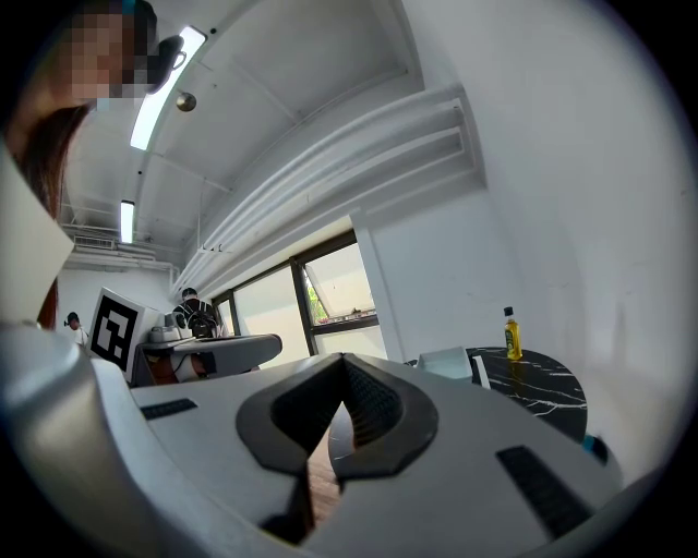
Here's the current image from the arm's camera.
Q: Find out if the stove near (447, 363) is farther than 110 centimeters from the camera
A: No.
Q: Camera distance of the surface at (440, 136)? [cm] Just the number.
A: 86.2
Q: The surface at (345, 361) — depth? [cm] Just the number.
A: 9.8
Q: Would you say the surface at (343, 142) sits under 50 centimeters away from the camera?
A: No.
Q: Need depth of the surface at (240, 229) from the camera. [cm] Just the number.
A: 147.3
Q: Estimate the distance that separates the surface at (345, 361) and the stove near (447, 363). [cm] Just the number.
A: 54.0
